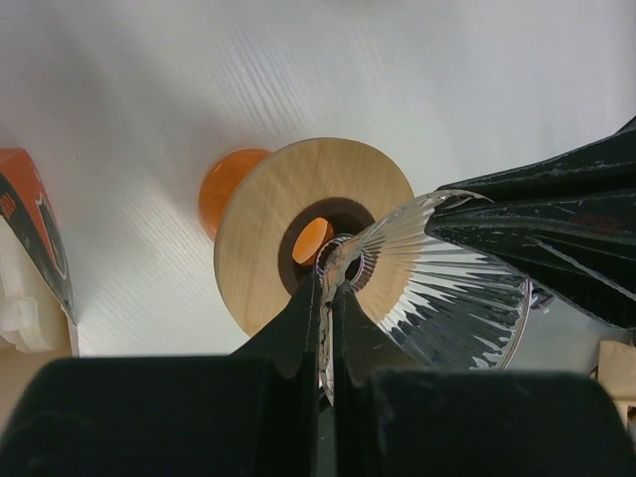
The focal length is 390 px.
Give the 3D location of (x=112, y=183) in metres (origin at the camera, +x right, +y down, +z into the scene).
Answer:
(-0.148, -0.039, 0.272)

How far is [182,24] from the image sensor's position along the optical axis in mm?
264

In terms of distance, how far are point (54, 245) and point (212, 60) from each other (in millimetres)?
164

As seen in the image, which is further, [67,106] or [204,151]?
[204,151]

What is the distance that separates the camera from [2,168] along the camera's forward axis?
0.175 m

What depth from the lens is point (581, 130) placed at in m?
0.515

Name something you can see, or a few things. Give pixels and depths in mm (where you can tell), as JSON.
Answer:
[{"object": "wooden ring", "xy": [266, 231]}, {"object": "filter box", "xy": [28, 214], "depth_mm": 182}]

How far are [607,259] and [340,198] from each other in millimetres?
116

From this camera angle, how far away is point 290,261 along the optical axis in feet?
0.647

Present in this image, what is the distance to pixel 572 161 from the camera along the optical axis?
0.386 ft

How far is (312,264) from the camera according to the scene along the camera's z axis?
217 millimetres

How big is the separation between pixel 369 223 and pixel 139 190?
0.574 ft

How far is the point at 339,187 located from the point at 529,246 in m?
0.094

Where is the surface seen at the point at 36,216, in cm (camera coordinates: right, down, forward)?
(-14.6, -1.2, 19.5)

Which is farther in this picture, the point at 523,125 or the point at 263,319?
the point at 523,125

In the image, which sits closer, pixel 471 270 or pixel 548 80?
pixel 471 270

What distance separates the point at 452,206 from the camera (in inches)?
5.53

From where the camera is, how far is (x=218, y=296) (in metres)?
0.335
